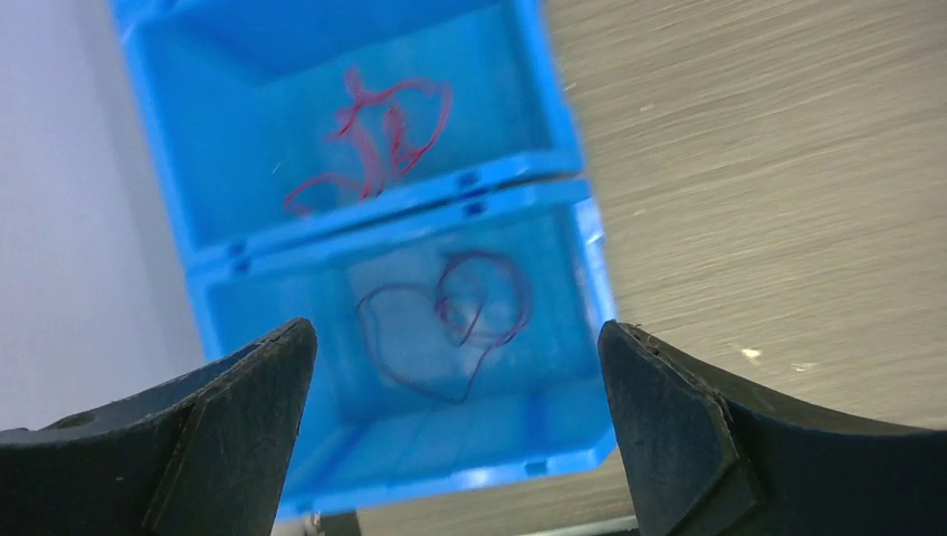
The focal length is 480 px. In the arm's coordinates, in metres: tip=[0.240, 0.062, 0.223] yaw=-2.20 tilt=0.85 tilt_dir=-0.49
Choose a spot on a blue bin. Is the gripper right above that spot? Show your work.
Blue bin: pixel (439, 415)
Spot straight below the gripper: (511, 284)
Error right in the image ≈ -0.050 m
Error up in the image ≈ -0.094 m
Image right, in the arm's axes = (cos(yaw), sin(yaw)) = (cos(-2.20), sin(-2.20)) = (-0.589, -0.808)
Image up, in the arm's axes = (-sin(yaw), cos(yaw)) = (0.808, -0.589)
Move = error right * image right + error up * image up = -0.050 * (-0.589, -0.808) + (-0.094) * (0.808, -0.589) = (-0.047, 0.096) m
Goal = tip + move = (0.240, 0.062) + (-0.047, 0.096) = (0.193, 0.158) m
Length of the move = sqrt((-0.047)^2 + 0.096^2) = 0.107 m
Lined up (within 0.02 m)? 0.107 >= 0.02, so no
